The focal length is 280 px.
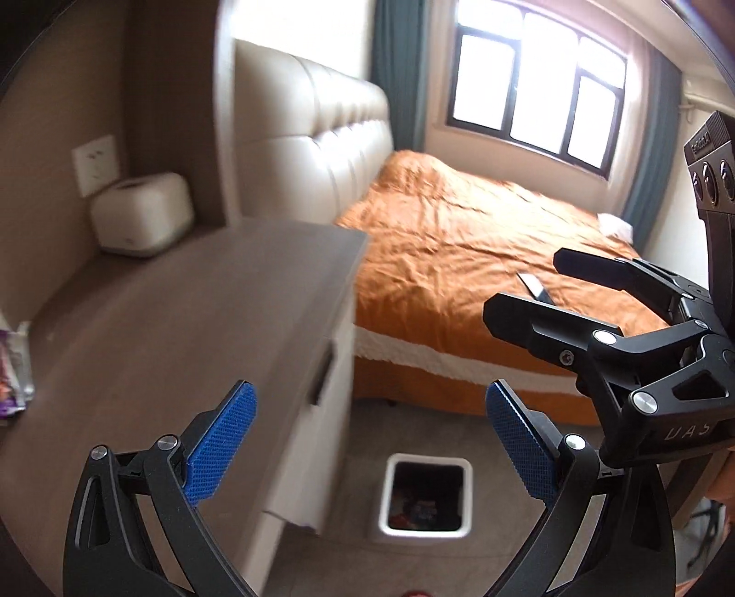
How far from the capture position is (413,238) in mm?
921

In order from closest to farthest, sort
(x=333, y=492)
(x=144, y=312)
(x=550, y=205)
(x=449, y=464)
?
(x=144, y=312), (x=449, y=464), (x=333, y=492), (x=550, y=205)

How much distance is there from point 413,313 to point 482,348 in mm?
201

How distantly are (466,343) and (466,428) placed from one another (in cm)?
48.1

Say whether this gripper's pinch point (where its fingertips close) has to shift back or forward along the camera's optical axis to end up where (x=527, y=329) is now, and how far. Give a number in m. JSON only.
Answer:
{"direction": "back", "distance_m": 0.046}

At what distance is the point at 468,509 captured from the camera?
0.49 meters

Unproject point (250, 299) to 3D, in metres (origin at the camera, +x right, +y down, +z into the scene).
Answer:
(-0.108, -0.008, 0.245)

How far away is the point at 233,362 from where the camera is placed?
0.624ft

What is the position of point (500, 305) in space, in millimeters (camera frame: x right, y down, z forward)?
(47, -1, 94)

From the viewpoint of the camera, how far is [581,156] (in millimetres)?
1703

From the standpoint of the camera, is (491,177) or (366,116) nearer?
(366,116)

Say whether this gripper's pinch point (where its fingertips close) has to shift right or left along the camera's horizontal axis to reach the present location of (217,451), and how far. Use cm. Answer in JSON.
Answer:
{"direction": "left", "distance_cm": 4.9}

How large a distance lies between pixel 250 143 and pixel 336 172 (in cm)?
34.8

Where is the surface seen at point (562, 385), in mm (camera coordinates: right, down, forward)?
(567, 227, 664)

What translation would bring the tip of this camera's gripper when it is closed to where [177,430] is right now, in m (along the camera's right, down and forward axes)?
(-0.124, 0.045, 0.010)

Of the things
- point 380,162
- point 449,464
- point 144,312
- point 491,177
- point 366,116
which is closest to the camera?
point 144,312

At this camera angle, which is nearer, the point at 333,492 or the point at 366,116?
the point at 333,492

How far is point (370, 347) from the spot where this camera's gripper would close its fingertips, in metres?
0.59

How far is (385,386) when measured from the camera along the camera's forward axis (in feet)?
2.74

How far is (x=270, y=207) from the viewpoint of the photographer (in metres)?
0.57

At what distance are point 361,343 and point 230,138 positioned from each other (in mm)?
546

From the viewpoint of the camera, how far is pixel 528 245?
1.02 m

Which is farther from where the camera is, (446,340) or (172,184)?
(446,340)

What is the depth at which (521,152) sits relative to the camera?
182.9 centimetres

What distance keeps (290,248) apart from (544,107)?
8.507ft

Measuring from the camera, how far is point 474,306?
69.5 cm

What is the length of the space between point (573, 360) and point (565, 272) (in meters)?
0.12
